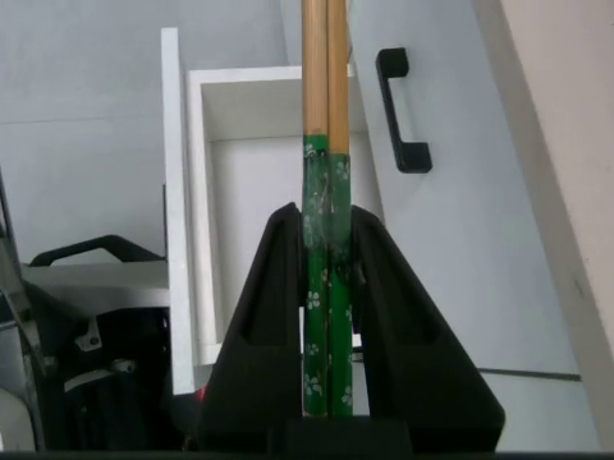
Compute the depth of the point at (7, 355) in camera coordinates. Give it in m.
Roughly 0.269 metres from the viewpoint.
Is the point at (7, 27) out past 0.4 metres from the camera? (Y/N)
Y
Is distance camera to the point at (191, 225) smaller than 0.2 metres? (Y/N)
N
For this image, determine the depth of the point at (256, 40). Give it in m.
Looks like 0.953 metres.
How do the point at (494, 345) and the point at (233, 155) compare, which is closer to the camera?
The point at (494, 345) is nearer the lens.
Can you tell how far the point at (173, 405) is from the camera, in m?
It's 0.615 metres away.
